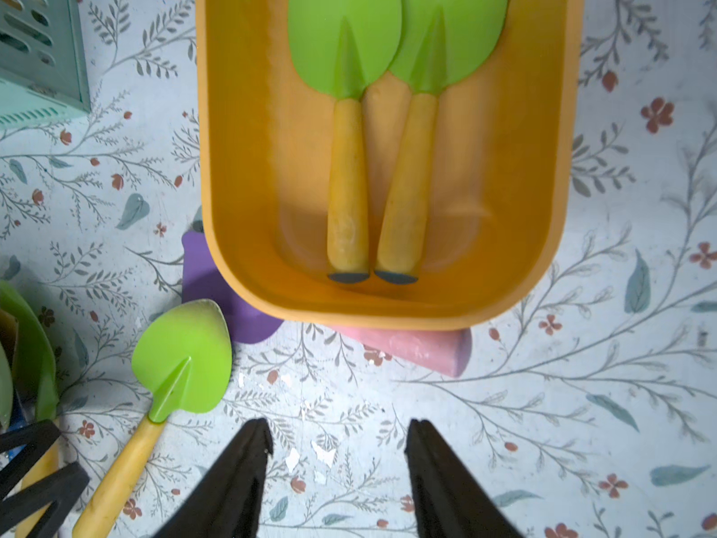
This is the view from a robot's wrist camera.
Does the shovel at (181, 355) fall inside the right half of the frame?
No
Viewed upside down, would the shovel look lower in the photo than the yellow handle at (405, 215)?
No
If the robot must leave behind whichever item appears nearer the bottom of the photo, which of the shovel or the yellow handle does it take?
The yellow handle
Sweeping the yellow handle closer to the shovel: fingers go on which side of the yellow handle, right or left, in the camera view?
Right
